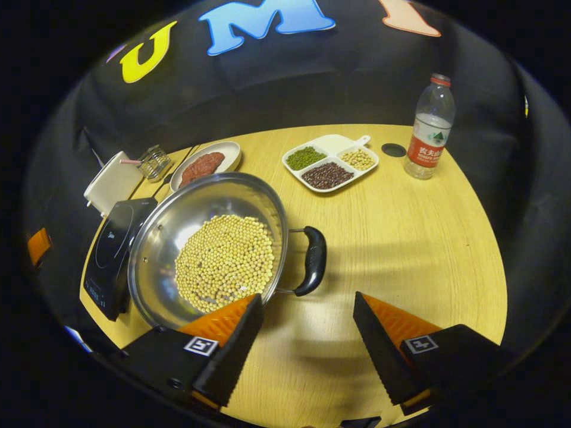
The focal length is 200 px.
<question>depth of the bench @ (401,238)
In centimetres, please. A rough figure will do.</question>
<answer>Approximately 22 centimetres.</answer>
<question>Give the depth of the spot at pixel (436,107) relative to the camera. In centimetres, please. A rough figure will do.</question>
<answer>Approximately 16 centimetres.</answer>
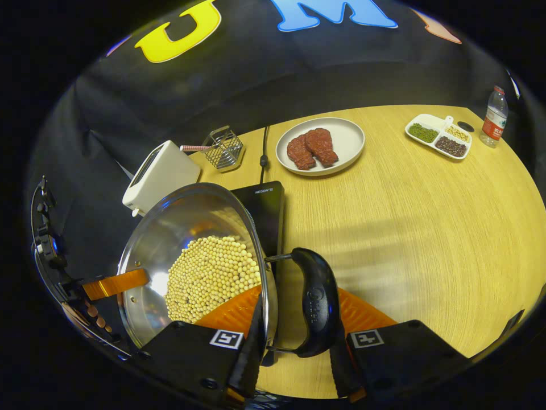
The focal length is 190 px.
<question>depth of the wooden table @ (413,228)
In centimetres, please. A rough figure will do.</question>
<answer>Approximately 21 centimetres.</answer>
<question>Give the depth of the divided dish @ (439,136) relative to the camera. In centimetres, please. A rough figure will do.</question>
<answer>Approximately 25 centimetres.</answer>
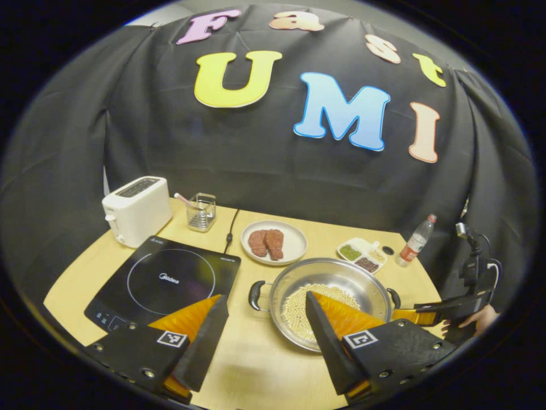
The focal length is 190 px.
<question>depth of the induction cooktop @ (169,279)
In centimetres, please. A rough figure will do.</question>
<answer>Approximately 34 centimetres.</answer>
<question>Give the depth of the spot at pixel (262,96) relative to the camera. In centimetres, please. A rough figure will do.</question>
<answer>Approximately 58 centimetres.</answer>
